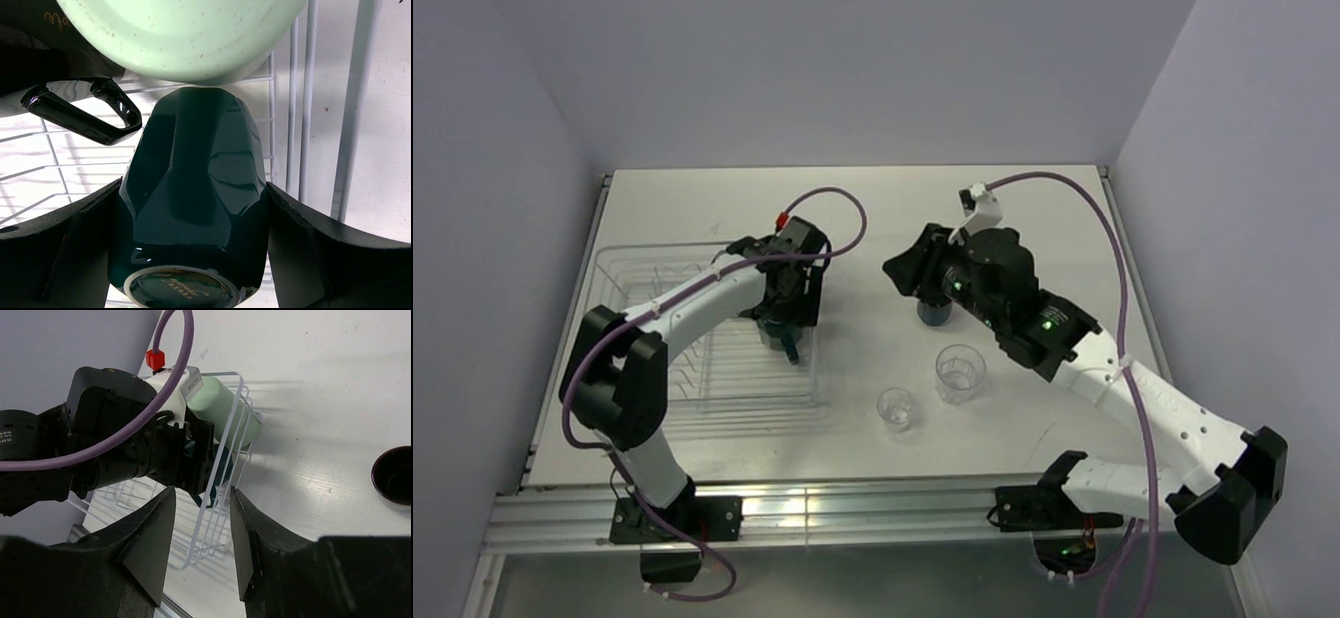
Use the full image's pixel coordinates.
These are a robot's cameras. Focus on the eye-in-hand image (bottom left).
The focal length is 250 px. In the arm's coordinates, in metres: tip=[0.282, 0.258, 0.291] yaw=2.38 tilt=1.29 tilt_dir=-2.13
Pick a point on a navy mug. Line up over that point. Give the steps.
Navy mug: pixel (393, 475)
Going straight down, the gripper lands at: (322, 529)
Gap right in the picture ≈ 0.098 m
Gap up in the picture ≈ 0.061 m
Picture right, in the arm's axes = (cos(yaw), sin(yaw)) = (cos(2.38), sin(2.38)) = (-0.724, 0.690)
Picture up, in the arm's axes = (-sin(yaw), cos(yaw)) = (-0.690, -0.724)
Move = gap right · picture right + gap up · picture up = 0.098 · (-0.724, 0.690) + 0.061 · (-0.690, -0.724) = (-0.113, 0.023) m
Target = tip + move = (0.282, 0.258) + (-0.113, 0.023) = (0.169, 0.281) m
Length of the move = √((-0.113)² + 0.023²) = 0.115 m
Lined up before moving (within 0.02 m)? 0.115 ≥ 0.02, so no
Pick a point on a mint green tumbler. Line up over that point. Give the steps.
Mint green tumbler: pixel (226, 413)
Going straight down, the gripper lands at: (322, 529)
Gap right in the picture ≈ -0.087 m
Gap up in the picture ≈ 0.168 m
Picture right, in the arm's axes = (cos(yaw), sin(yaw)) = (cos(2.38), sin(2.38)) = (-0.724, 0.690)
Picture up, in the arm's axes = (-sin(yaw), cos(yaw)) = (-0.690, -0.724)
Move = gap right · picture right + gap up · picture up = -0.087 · (-0.724, 0.690) + 0.168 · (-0.690, -0.724) = (-0.053, -0.182) m
Target = tip + move = (0.282, 0.258) + (-0.053, -0.182) = (0.229, 0.076) m
Length of the move = √((-0.053)² + (-0.182)²) = 0.190 m
Lined up before moving (within 0.02 m)? 0.190 ≥ 0.02, so no
